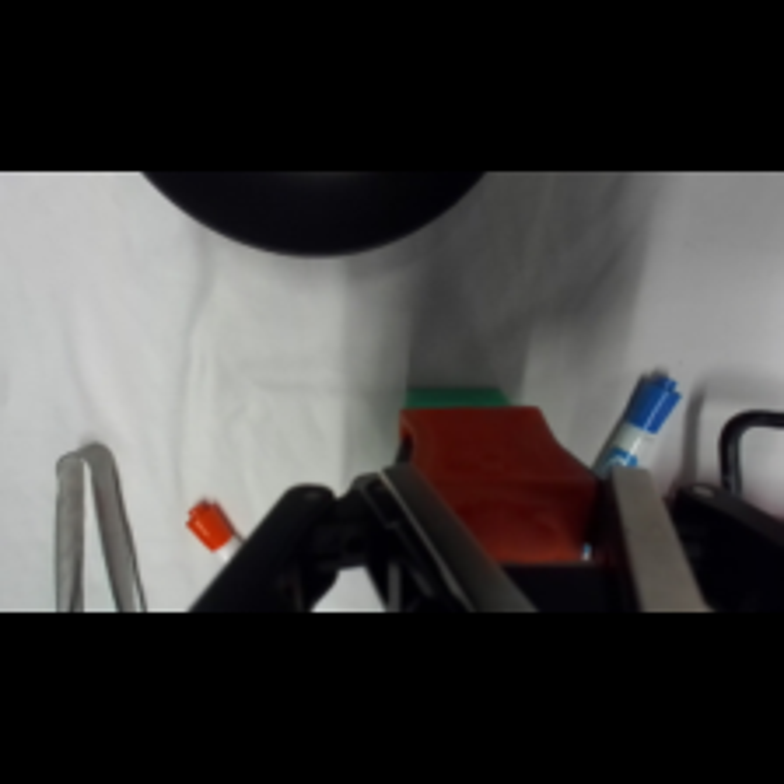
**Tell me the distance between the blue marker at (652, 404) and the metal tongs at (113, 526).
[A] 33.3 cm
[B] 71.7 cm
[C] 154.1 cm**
[A] 33.3 cm

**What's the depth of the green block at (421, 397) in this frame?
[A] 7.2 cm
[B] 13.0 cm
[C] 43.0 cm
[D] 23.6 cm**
[D] 23.6 cm

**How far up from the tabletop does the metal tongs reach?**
1.6 cm

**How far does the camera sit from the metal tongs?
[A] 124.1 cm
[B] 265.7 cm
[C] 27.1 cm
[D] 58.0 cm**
[C] 27.1 cm

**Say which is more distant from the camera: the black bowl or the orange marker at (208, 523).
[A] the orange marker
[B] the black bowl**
[A] the orange marker

